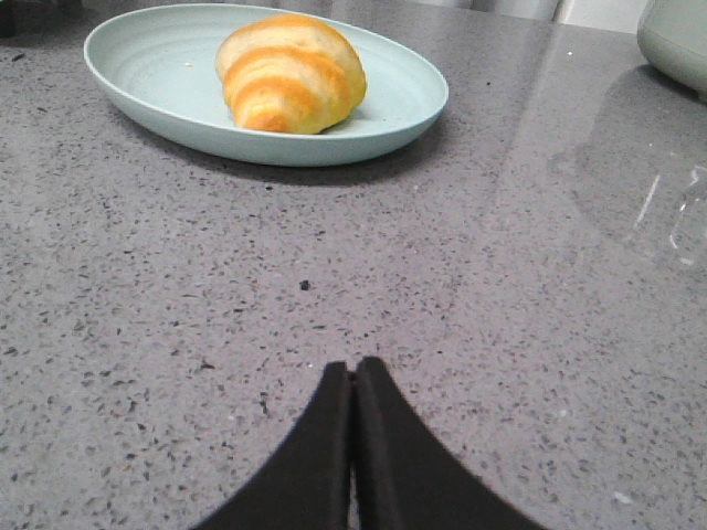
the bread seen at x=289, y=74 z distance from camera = 27 cm.
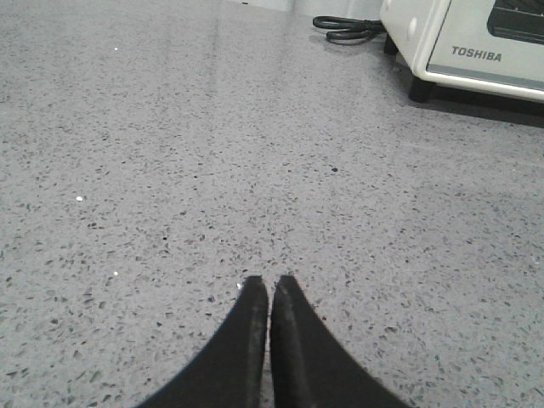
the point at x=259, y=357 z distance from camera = 7 cm.
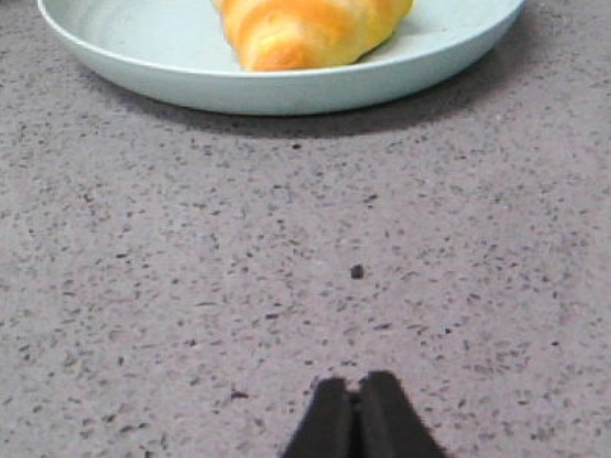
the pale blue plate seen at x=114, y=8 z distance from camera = 35 cm.
